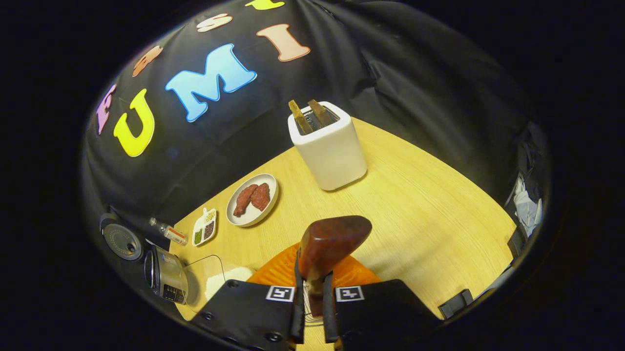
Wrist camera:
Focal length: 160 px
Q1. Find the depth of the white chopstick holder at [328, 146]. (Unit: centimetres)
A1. Somewhere near 26.7cm.

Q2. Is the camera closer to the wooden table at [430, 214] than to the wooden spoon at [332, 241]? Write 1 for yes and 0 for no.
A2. 0

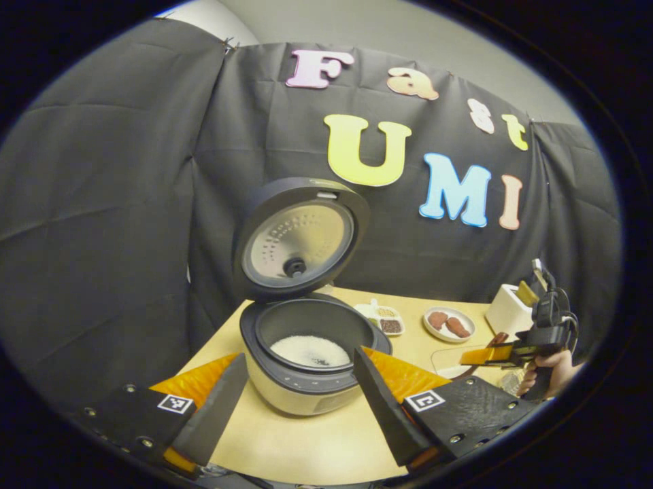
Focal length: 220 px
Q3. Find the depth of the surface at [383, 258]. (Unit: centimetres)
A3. Somewhere near 90.0cm.

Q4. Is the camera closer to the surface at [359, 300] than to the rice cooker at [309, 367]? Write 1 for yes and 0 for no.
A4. 0

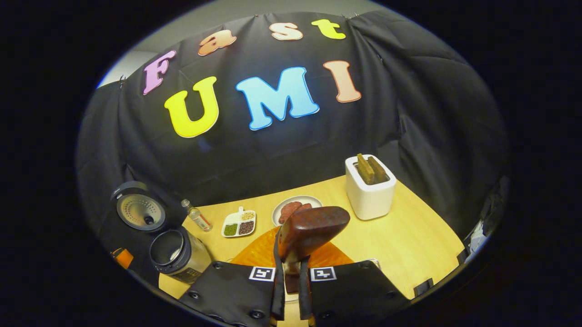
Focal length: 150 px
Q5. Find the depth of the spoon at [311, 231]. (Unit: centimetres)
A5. Somewhere near 6.4cm.

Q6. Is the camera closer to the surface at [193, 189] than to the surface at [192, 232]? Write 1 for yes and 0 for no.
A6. 0

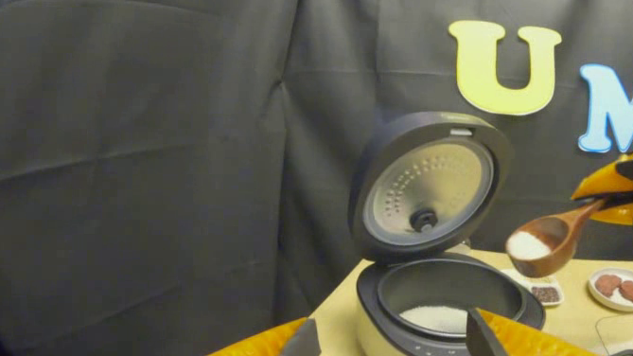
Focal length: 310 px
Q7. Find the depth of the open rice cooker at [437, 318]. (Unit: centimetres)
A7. Somewhere near 44.5cm.

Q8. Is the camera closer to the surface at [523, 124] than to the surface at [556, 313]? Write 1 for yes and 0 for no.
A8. 0

